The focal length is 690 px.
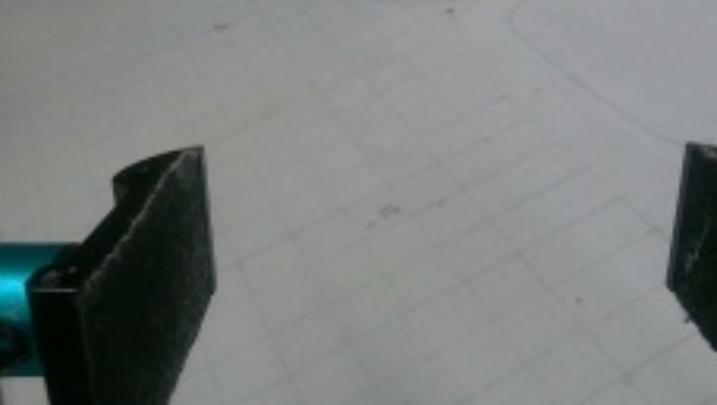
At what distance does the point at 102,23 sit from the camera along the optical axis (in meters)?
0.44

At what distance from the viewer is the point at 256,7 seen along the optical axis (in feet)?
1.35

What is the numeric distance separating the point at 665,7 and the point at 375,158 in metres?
0.17

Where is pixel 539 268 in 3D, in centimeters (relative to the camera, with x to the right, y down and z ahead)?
(6.6, 2.4, 25.0)

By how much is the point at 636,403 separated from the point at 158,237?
0.17m

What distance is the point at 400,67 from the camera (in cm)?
34.6

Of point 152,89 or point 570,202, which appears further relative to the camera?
point 152,89

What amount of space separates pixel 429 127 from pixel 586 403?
0.14 meters

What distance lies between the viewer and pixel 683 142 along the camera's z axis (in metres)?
0.28

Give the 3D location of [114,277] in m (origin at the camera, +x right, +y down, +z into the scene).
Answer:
(-0.027, 0.008, 0.076)

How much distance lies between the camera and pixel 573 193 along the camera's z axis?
27.0 centimetres

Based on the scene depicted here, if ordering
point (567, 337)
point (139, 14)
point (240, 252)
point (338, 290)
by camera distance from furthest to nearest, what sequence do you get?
point (139, 14) → point (240, 252) → point (338, 290) → point (567, 337)

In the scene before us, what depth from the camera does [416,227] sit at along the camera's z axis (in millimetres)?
274

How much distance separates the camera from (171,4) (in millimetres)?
435

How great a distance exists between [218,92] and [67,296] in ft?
0.99

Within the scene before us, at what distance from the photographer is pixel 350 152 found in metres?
0.31

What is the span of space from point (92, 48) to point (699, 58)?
0.34m

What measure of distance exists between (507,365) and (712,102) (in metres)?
0.15

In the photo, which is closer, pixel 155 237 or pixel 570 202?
pixel 155 237

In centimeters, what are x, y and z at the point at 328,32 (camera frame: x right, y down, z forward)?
(-1.6, -9.5, 37.9)

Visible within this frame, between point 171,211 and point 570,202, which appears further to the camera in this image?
point 570,202

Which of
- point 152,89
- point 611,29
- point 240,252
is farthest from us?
point 152,89

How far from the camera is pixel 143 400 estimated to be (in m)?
0.08
